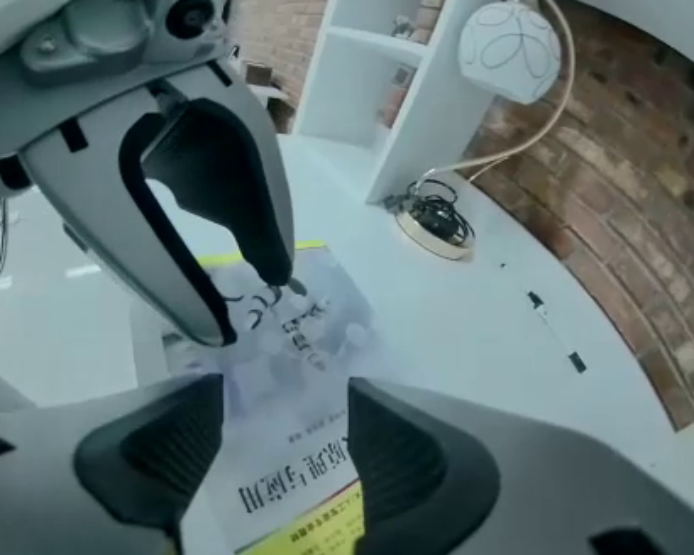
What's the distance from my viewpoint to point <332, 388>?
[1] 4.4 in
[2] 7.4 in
[2] 7.4 in
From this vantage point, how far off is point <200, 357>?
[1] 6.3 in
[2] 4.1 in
[1] 6.3 in
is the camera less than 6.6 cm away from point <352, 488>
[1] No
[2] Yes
[1] No
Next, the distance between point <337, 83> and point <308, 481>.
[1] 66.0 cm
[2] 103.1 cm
[1] 66.0 cm
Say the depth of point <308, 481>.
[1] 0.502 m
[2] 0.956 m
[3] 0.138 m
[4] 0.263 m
[3] 0.138 m
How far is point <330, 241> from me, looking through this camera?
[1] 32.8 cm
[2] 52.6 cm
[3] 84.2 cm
[1] 32.8 cm
